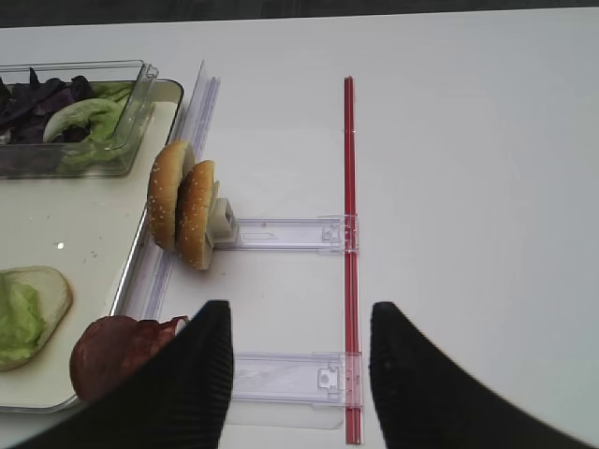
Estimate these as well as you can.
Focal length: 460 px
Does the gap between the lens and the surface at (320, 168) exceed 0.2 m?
Yes
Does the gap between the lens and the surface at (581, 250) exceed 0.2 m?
Yes
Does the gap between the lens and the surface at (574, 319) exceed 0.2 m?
Yes
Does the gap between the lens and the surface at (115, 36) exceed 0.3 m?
Yes
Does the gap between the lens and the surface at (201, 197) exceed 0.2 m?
Yes
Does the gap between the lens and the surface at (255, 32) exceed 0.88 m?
No
